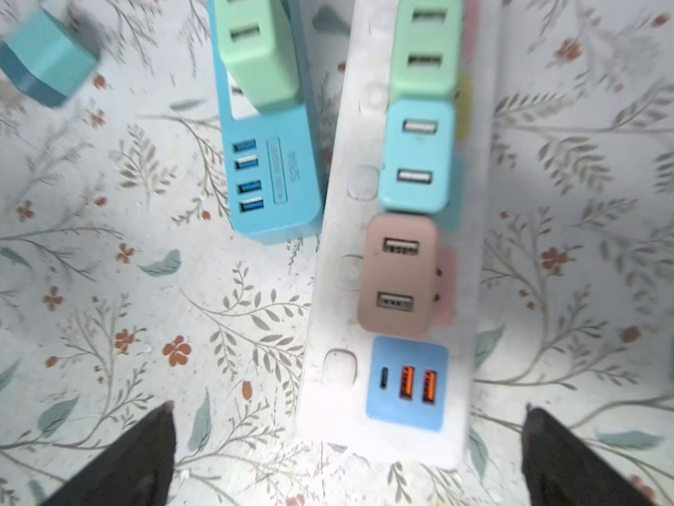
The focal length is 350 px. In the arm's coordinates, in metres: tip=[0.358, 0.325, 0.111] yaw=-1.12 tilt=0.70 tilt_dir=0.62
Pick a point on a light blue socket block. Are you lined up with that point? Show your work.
Light blue socket block: pixel (393, 353)
Where the gripper would land, going straight down: (367, 379)
Gap right in the image ≈ 0.012 m
Gap up in the image ≈ 0.011 m
Image right, in the arm's axes = (cos(yaw), sin(yaw)) = (cos(-1.12), sin(-1.12)) = (0.436, -0.900)
Image up, in the arm's axes = (-sin(yaw), cos(yaw)) = (0.900, 0.436)
Move = gap right × image right + gap up × image up = 0.012 × (0.436, -0.900) + 0.011 × (0.900, 0.436) = (0.015, -0.006) m
Target = tip + move = (0.358, 0.325) + (0.015, -0.006) = (0.373, 0.319) m
Length of the move = √(0.015² + (-0.006)²) = 0.016 m
Lined up (within 0.02 m)? 0.016 < 0.02, so yes
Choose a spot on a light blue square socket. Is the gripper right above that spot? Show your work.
Light blue square socket: pixel (415, 151)
Where the gripper would land, going straight down: (367, 379)
Gap right in the image ≈ 0.023 m
Gap up in the image ≈ 0.081 m
Image right, in the arm's axes = (cos(yaw), sin(yaw)) = (cos(-1.12), sin(-1.12)) = (0.436, -0.900)
Image up, in the arm's axes = (-sin(yaw), cos(yaw)) = (0.900, 0.436)
Move = gap right × image right + gap up × image up = 0.023 × (0.436, -0.900) + 0.081 × (0.900, 0.436) = (0.083, 0.015) m
Target = tip + move = (0.358, 0.325) + (0.083, 0.015) = (0.441, 0.340) m
Length of the move = √(0.083² + 0.015²) = 0.084 m
Lined up (within 0.02 m)? 0.084 ≥ 0.02, so no
